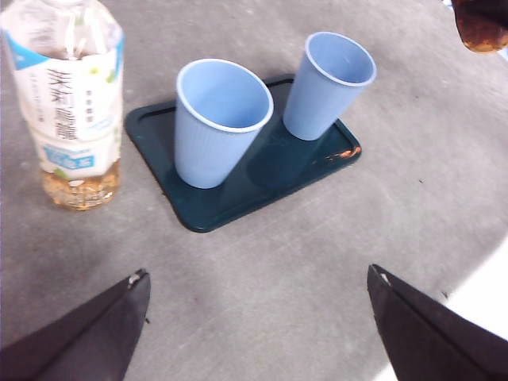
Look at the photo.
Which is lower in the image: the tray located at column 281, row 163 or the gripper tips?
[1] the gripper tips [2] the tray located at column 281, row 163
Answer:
1
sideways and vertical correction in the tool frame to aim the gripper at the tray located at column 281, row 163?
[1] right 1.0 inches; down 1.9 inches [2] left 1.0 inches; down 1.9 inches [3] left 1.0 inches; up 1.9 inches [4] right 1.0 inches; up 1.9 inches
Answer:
1
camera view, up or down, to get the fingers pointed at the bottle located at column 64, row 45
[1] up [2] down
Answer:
1
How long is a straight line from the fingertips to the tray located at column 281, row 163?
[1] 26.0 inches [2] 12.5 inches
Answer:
2
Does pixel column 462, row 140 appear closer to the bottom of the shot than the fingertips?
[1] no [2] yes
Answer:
1
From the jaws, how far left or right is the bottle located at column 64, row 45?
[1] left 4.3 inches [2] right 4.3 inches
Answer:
1
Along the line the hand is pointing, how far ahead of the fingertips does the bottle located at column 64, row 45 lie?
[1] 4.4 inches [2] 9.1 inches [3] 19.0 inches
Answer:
1
